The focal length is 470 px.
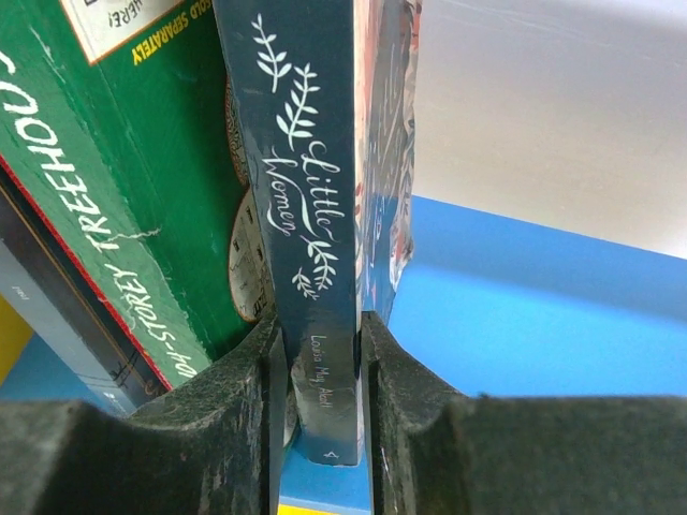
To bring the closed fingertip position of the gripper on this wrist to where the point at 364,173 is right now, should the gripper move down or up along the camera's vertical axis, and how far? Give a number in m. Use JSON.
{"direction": "up", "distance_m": 0.037}

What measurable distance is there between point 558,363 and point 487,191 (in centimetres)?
20.5

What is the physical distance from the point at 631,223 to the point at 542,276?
0.201m

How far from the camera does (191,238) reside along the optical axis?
0.344 feet

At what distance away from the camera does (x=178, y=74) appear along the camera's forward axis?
0.300 feet

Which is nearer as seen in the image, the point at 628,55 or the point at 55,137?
the point at 55,137

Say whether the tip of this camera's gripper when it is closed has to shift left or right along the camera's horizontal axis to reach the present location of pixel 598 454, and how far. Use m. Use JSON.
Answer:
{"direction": "right", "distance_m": 0.024}

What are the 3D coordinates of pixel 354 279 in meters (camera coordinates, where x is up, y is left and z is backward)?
(-0.005, -0.003, -0.107)

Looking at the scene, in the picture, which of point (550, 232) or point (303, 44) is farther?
point (550, 232)

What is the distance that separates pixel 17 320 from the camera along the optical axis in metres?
0.187

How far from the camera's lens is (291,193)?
92 mm

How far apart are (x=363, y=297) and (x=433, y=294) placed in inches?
5.79

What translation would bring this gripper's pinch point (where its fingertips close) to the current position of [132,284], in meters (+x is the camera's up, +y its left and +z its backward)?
(0.013, 0.040, 0.046)

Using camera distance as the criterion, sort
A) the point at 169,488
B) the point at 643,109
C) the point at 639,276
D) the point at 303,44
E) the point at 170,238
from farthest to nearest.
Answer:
1. the point at 643,109
2. the point at 639,276
3. the point at 170,238
4. the point at 303,44
5. the point at 169,488

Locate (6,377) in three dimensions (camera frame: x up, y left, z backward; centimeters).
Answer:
(-4.9, 13.8, -18.9)

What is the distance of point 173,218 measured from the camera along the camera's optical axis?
9.8cm

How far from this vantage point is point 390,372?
0.092 meters

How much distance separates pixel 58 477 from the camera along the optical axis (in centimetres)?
3.1

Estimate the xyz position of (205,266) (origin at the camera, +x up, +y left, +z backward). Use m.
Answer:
(-0.002, 0.033, -0.112)

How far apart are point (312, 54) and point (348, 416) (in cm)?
12.0

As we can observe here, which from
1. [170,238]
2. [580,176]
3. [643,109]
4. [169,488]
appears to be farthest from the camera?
[580,176]

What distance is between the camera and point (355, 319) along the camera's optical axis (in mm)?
118

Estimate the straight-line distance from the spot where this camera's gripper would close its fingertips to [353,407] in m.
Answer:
0.031

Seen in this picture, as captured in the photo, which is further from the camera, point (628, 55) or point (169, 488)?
point (628, 55)

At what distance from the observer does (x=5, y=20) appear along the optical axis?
64 millimetres
